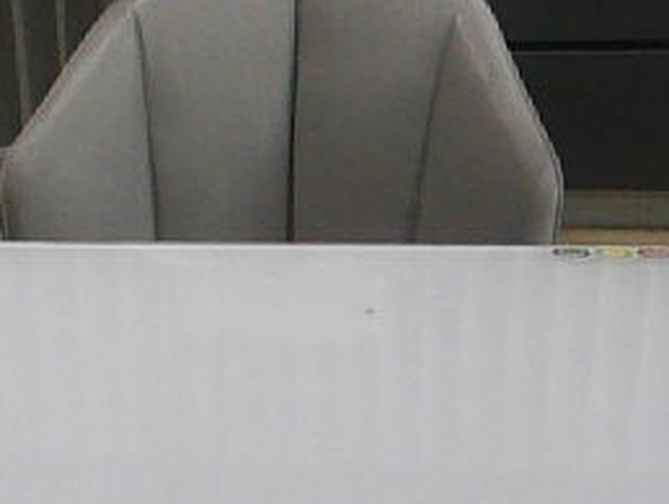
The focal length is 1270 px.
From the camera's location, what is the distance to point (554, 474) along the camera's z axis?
57.8cm

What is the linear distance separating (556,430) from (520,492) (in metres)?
0.069

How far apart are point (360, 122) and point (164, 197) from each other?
0.191 meters

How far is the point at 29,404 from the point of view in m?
0.640

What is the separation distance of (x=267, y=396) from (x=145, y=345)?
0.101 m

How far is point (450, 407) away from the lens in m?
0.645

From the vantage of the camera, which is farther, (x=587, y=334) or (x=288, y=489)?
(x=587, y=334)

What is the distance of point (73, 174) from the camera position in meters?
1.109

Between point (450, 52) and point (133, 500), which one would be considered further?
point (450, 52)

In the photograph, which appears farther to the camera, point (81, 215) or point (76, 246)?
point (81, 215)

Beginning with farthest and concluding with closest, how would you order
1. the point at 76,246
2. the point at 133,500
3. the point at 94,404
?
the point at 76,246
the point at 94,404
the point at 133,500

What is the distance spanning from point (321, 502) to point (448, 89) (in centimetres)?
63.1

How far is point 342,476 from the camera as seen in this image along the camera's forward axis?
57.1 cm

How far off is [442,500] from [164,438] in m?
0.140

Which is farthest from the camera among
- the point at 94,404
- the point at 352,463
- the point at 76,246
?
the point at 76,246

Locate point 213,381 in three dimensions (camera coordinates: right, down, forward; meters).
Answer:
(-0.065, 0.069, 0.672)

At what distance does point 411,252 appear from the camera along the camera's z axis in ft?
2.897

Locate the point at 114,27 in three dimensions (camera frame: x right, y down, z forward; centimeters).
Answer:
(-19.9, -20.3, 115.6)

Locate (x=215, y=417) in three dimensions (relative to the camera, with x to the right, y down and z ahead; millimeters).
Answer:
(-59, 82, 627)

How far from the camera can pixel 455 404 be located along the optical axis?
2.128 ft

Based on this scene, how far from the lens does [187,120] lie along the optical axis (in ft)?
3.819

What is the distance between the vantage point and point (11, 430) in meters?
0.610

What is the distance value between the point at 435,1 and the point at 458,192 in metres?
0.180
